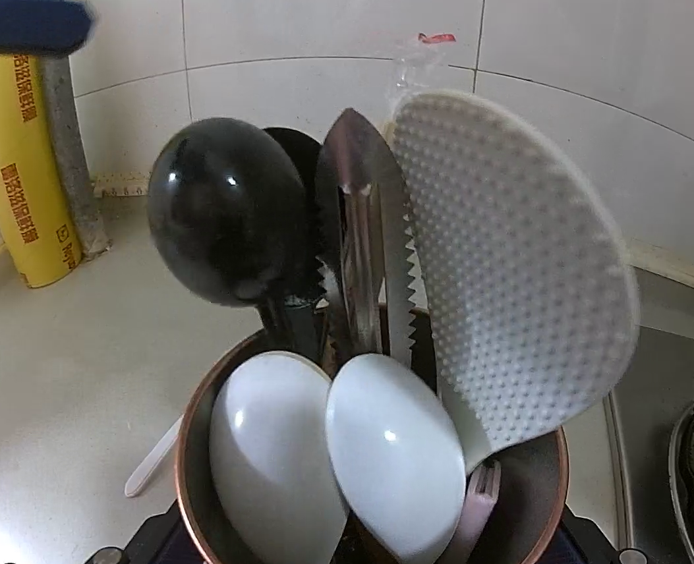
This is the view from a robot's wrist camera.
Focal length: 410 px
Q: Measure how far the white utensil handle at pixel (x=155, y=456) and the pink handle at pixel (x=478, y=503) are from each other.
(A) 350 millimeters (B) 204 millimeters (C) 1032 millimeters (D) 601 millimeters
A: (B)
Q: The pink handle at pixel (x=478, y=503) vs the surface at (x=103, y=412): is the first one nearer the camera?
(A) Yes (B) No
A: (A)
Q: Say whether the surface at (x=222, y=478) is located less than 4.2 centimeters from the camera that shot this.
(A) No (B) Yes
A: (A)
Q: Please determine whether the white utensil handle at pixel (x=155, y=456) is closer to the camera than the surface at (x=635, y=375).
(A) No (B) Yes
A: (B)
